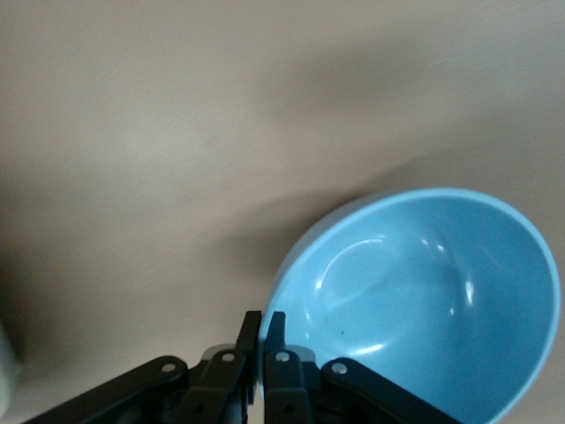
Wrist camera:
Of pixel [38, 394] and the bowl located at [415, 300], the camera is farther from pixel [38, 394].
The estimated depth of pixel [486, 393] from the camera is 16.7 centimeters.
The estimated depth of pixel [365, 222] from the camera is 17.8 centimeters.
